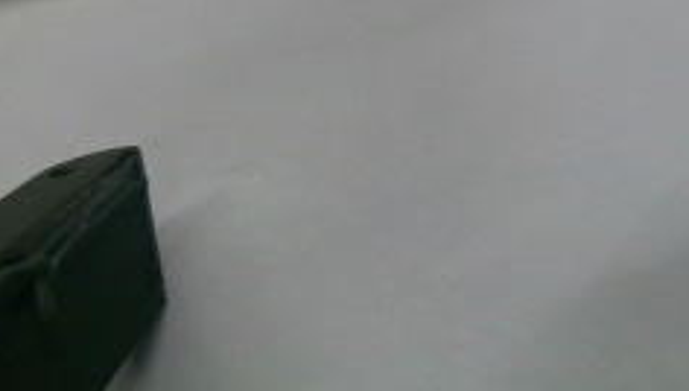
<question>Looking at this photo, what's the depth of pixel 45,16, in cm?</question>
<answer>I'd estimate 12.3 centimetres.</answer>
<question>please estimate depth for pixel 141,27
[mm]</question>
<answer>Roughly 120 millimetres from the viewpoint.</answer>
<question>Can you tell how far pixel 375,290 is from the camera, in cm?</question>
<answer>Close to 9.8 centimetres.</answer>
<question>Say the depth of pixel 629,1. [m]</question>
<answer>Approximately 0.113 metres.</answer>
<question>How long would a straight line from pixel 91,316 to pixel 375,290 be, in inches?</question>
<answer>1.6 inches</answer>
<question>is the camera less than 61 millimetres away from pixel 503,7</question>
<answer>no</answer>
